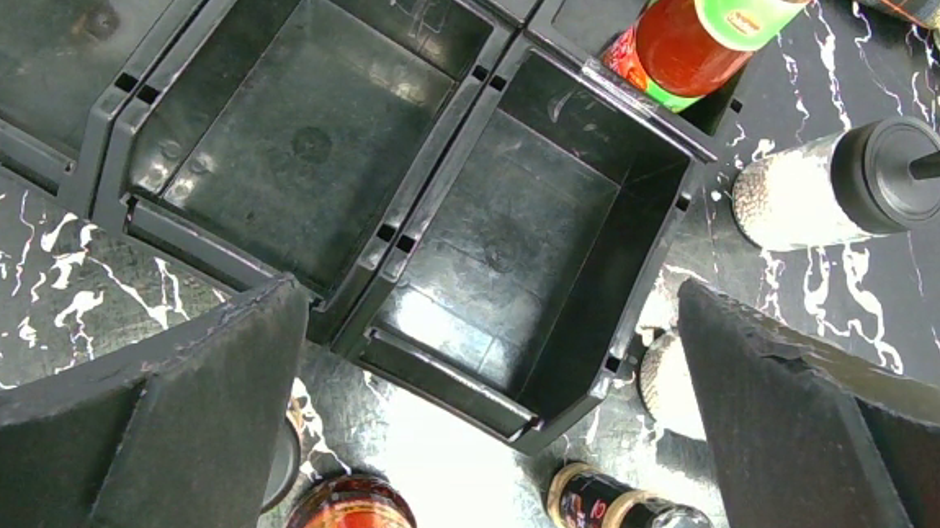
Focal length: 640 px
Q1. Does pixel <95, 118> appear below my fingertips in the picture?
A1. no

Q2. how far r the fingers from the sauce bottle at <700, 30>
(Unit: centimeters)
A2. around 18.7 centimeters

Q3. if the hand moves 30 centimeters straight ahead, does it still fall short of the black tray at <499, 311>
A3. no

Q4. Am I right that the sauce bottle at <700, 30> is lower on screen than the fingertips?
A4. no

